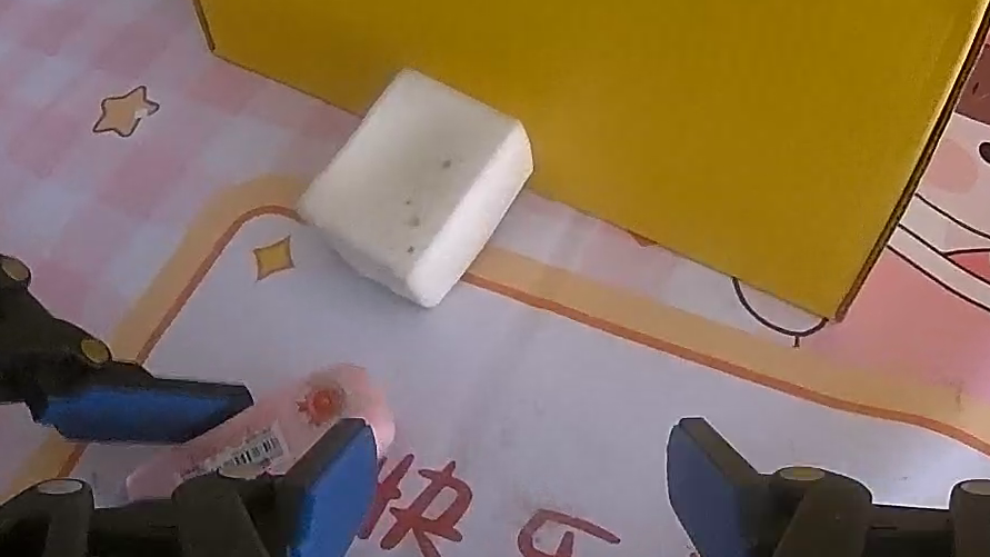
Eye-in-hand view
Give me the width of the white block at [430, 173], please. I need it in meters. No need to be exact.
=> 0.05 meters
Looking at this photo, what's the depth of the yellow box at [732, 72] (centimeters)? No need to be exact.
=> 18 centimeters
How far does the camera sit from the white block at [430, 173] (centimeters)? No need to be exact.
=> 21 centimeters
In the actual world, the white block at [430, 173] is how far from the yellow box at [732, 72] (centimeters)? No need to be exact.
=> 8 centimeters
